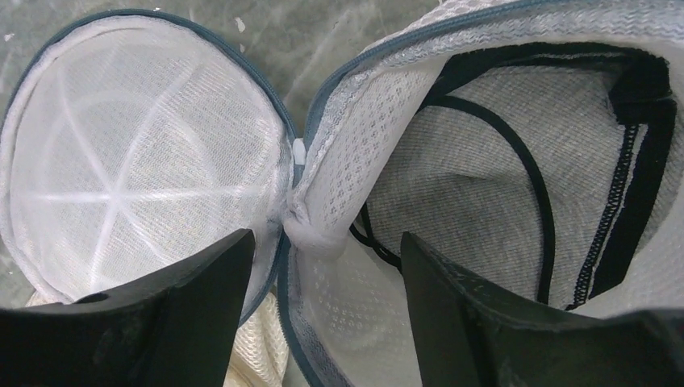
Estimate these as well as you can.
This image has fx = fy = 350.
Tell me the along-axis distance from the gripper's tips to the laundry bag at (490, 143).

Moving straight along its axis, the tool tip reaches the level of the laundry bag at (490, 143) after 5.2 cm.

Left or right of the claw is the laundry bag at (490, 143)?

To grasp the laundry bag at (490, 143), the jaws have to slide right.

